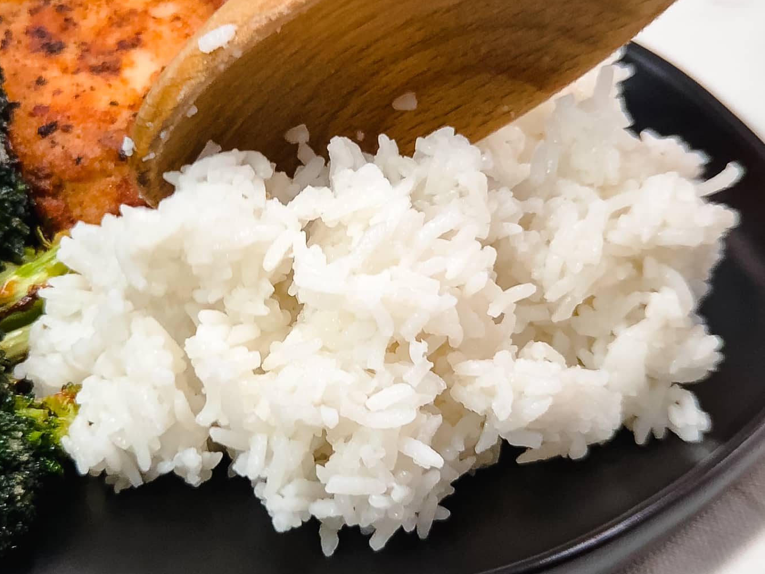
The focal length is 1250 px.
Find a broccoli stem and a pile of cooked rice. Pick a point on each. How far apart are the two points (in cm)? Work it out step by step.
Broccoli stem: at (20, 284), depth ≈ 22.8 cm
Pile of cooked rice: at (392, 311), depth ≈ 19.7 cm
Offset in the image plane ≈ 6.6 cm
Depth offset = 22.8 - 19.7 = 3.1 cm
Distance = √(offset in the image plane² + depth offset²) = √(6.6² + 3.1²) = 7.3 cm
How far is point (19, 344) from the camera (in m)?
0.225
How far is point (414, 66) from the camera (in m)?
0.215
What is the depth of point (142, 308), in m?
0.212
